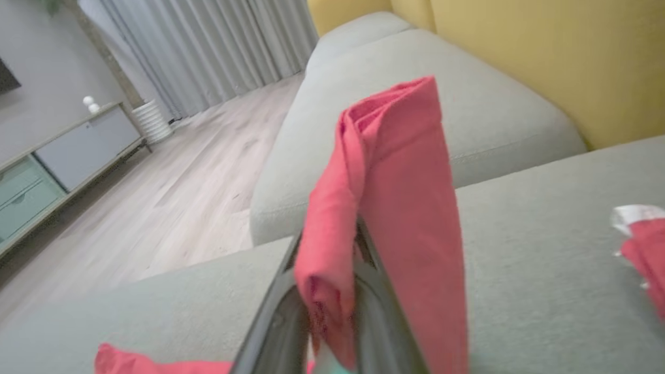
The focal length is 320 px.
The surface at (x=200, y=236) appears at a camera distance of 1.3 meters.
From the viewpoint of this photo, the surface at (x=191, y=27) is 3.3 meters away.
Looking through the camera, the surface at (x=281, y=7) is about 3.2 meters away.
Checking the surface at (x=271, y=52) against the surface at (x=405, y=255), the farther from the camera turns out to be the surface at (x=271, y=52).
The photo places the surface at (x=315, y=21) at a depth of 2.5 meters.
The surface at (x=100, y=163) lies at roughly 2.3 meters from the camera.
